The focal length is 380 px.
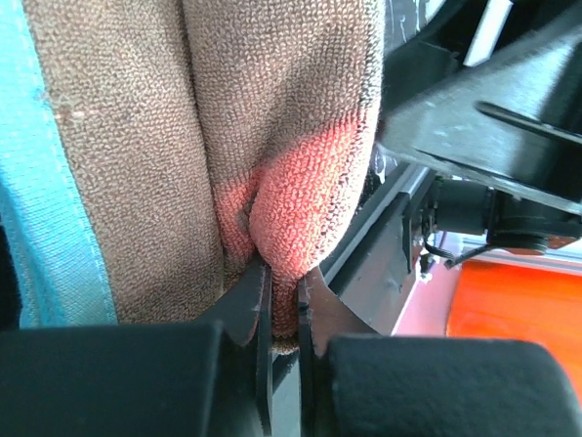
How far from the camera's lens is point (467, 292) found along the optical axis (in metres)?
0.76

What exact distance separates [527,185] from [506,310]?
26.99 inches

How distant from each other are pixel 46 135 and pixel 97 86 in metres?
0.02

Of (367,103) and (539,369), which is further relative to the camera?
(367,103)

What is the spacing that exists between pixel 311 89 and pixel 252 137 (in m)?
0.02

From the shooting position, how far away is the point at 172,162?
10.4cm

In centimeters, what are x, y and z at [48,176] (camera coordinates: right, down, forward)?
(-4.7, -0.8, 7.3)

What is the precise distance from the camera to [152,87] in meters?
0.09

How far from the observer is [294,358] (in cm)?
22.9

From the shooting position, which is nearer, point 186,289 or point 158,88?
point 158,88

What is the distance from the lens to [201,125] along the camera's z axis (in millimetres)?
113

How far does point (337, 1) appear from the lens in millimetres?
93

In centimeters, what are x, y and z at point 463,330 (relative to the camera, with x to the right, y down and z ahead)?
(33.0, 21.5, 72.4)

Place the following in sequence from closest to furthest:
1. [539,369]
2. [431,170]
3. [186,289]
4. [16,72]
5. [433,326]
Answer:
[539,369] < [16,72] < [186,289] < [431,170] < [433,326]

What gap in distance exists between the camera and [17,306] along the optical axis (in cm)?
9.7

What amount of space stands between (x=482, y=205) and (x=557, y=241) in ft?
0.25

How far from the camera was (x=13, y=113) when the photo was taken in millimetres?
66

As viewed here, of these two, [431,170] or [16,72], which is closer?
[16,72]

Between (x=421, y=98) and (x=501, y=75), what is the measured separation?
2.9cm

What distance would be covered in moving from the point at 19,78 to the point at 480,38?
0.20 m

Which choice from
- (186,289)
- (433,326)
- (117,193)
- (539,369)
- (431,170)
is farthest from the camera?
(433,326)

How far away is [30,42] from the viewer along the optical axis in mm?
67

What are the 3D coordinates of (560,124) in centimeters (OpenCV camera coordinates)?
(9.5, -3.3, 13.3)
